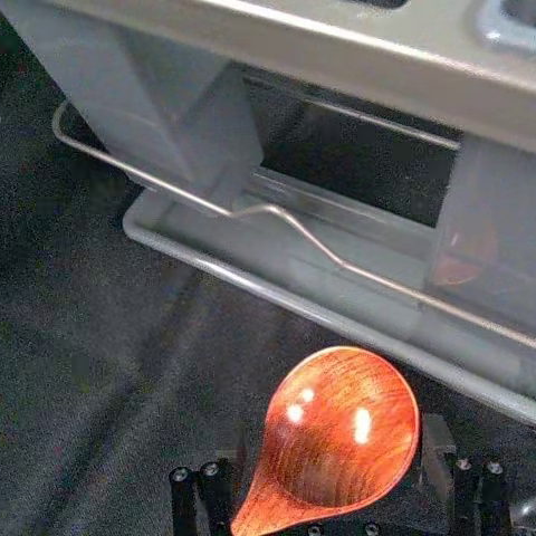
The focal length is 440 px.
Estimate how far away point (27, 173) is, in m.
0.28
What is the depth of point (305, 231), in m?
0.13
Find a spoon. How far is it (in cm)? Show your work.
Pixel: (342, 430)
Edges: (265, 432), (403, 475)
Apparent size = √((403 − 265)² + (475 − 432)²) = 145 px
True size ≈ 5.7 cm
Depth = focal length × true size ÷ apparent size = 440 × 5.7 ÷ 145 = 17.3 cm
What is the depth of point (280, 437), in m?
0.18
